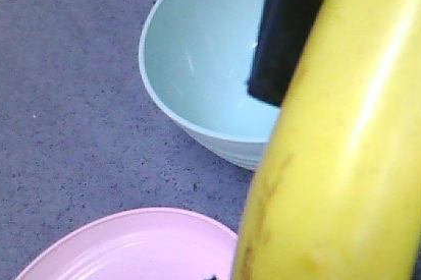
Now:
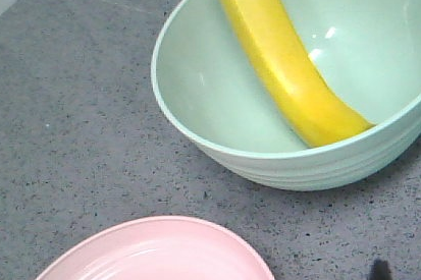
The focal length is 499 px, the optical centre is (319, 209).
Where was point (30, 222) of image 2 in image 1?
[16, 214]
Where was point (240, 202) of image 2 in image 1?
[229, 193]
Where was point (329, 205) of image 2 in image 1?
hidden
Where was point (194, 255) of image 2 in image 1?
[183, 247]
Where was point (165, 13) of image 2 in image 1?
[154, 2]
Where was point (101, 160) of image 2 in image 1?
[89, 151]
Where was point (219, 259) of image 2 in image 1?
[209, 251]
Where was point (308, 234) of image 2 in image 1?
hidden
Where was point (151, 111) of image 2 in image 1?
[139, 102]
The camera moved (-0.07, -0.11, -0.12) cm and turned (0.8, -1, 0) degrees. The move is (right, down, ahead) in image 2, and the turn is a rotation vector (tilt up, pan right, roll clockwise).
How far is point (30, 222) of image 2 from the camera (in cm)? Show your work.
Same point in image 1: (16, 214)
Lens distortion: small
Corrected for the turn = (16, 214) rotated by (-0.8, 1, 0) degrees = (28, 221)
Shift in x = 28 - 30 = -2 px, too small to triangulate
Depth by eye: about 40.7 cm
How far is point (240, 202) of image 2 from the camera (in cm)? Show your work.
Same point in image 1: (229, 193)
Lens distortion: small
Corrected for the turn = (229, 193) rotated by (-0.8, 1, 0) degrees = (238, 200)
Shift in x = 238 - 240 = -2 px, too small to triangulate
Depth by eye: about 37.3 cm
